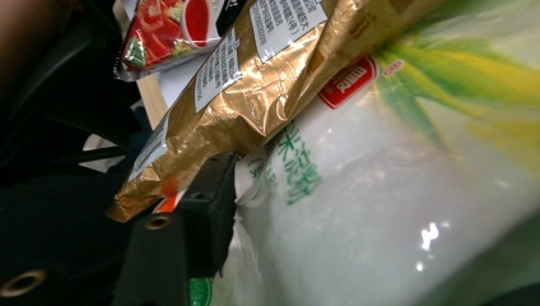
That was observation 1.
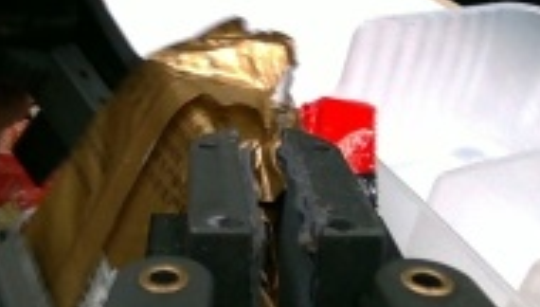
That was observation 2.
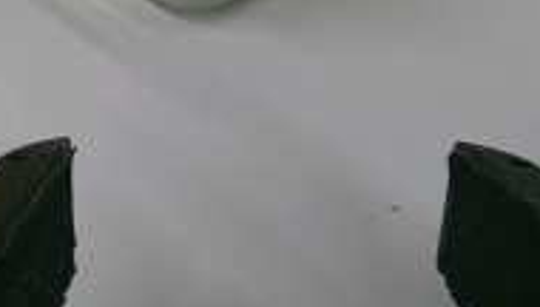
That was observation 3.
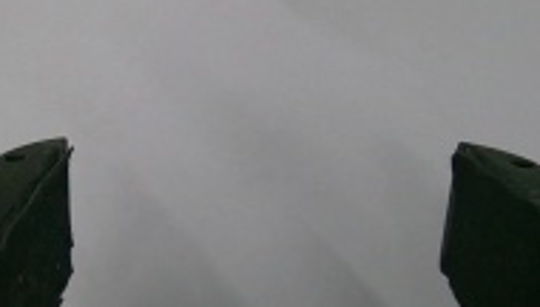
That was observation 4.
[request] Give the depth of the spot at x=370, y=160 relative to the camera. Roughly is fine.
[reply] Approximately 14 centimetres.
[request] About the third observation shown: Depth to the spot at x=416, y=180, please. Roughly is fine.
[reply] Approximately 17 centimetres.
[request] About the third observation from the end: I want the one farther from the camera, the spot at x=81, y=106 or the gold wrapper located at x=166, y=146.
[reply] The spot at x=81, y=106.
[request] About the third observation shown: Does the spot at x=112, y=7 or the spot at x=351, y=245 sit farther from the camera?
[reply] The spot at x=112, y=7.
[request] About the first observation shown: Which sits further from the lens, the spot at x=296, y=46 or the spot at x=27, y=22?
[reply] The spot at x=27, y=22.
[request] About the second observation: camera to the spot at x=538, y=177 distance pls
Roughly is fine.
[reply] Approximately 30 centimetres.
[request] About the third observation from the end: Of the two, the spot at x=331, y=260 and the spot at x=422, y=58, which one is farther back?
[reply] The spot at x=422, y=58.
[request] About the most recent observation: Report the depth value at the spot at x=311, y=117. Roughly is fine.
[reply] Approximately 15 centimetres.
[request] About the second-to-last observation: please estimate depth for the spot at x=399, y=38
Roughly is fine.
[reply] Approximately 21 centimetres.
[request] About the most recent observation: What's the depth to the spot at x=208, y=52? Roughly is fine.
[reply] Approximately 16 centimetres.
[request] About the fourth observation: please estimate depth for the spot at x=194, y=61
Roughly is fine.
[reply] Approximately 16 centimetres.
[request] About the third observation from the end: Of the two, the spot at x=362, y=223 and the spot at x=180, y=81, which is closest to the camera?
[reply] The spot at x=362, y=223.
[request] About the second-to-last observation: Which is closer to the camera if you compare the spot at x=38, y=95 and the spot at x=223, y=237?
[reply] The spot at x=223, y=237.
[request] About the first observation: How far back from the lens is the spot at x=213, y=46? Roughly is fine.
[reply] Approximately 19 centimetres.
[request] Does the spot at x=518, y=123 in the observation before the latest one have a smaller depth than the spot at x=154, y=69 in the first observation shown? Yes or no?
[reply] Yes.
